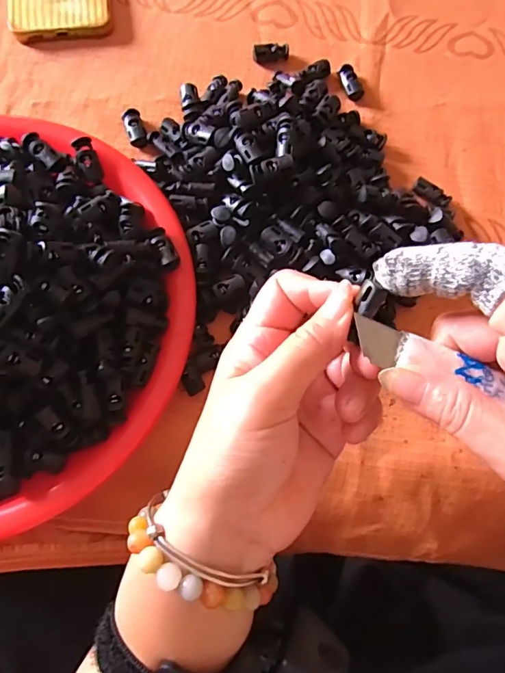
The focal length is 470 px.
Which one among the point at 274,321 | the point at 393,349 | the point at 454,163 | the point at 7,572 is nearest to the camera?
the point at 393,349

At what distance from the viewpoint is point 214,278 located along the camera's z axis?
291mm

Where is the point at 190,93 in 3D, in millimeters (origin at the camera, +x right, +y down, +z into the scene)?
(-45, -177, 338)

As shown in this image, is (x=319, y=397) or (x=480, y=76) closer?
(x=319, y=397)

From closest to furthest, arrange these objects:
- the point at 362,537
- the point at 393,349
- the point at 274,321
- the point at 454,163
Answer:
the point at 393,349
the point at 274,321
the point at 362,537
the point at 454,163

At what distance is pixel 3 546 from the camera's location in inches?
10.08

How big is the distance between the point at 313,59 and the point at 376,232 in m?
0.171

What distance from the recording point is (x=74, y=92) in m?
0.350

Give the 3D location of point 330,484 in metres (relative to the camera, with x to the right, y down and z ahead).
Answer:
(0.046, 0.088, 0.276)

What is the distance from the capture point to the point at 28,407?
24.1 cm

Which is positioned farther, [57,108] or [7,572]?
[57,108]

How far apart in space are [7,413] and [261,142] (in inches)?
8.74

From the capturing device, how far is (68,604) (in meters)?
0.259

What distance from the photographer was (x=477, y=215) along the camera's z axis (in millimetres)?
328

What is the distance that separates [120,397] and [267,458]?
0.106m

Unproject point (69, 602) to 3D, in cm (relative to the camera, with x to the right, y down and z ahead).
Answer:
(-10.2, 14.9, 25.9)

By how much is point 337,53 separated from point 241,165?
15.1 cm

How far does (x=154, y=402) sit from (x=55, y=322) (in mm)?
68

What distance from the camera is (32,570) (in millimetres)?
255

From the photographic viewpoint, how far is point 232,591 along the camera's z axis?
193mm

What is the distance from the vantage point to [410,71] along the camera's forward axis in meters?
0.363

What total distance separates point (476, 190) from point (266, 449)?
10.38 inches
